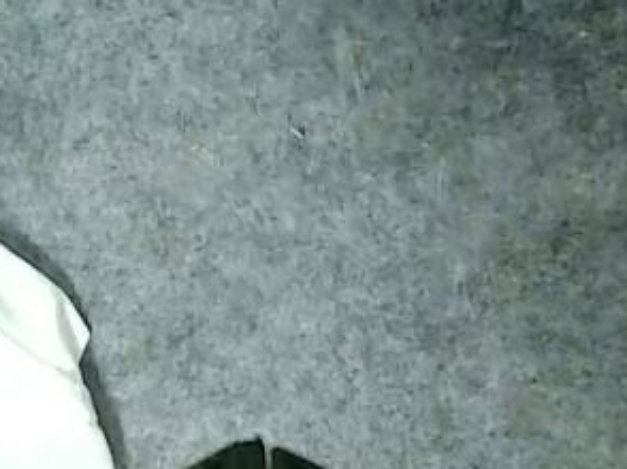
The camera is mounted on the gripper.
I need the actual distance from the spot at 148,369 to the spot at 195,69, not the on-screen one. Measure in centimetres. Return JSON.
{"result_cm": 7.2}
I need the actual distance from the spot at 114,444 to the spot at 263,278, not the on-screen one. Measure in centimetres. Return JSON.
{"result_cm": 5.6}
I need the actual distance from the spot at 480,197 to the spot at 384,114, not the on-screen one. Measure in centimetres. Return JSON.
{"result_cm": 2.9}
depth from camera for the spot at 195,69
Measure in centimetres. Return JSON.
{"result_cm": 22.2}
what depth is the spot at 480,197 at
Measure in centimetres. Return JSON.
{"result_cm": 22.3}
